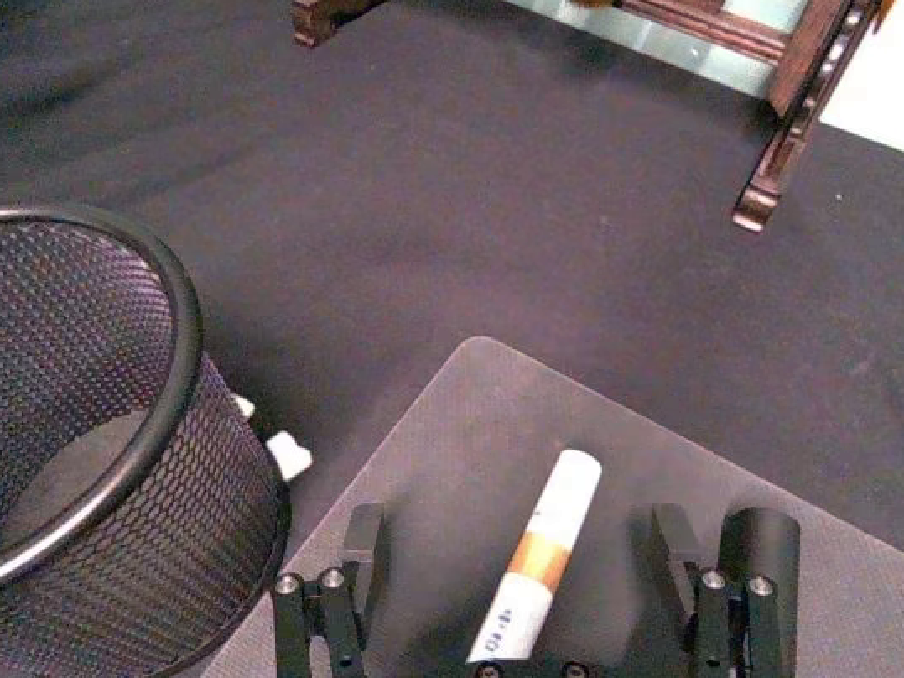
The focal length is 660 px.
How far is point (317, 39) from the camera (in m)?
0.358
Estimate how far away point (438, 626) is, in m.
0.183
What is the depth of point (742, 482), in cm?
21.4
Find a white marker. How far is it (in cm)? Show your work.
Location: (522, 599)
Edges: (515, 552), (562, 573)
Span in the image = sqrt((562 - 515)^2 + (573 - 552)^2) = 51 px
Physical span: about 1.5 cm
Distance = focal length * physical span / span in the image = 660 * 1.5 / 51 = 19.4 cm
